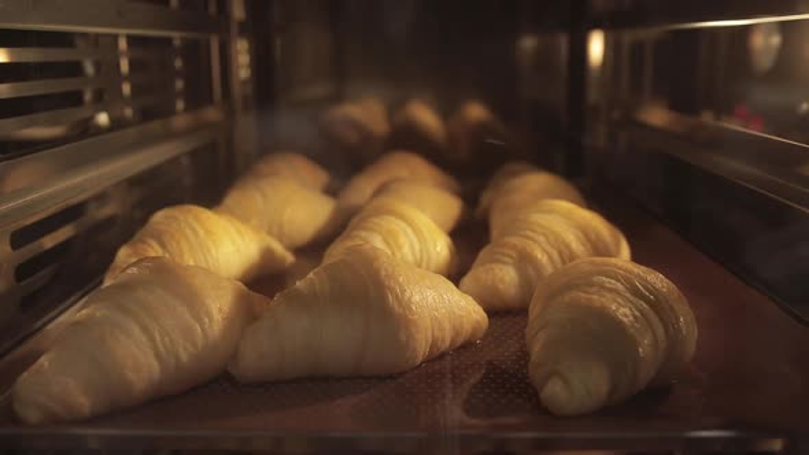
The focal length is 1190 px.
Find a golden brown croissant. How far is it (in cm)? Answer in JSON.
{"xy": [357, 322], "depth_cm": 62.4}
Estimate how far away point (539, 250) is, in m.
0.744
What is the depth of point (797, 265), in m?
0.760
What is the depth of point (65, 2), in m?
0.688
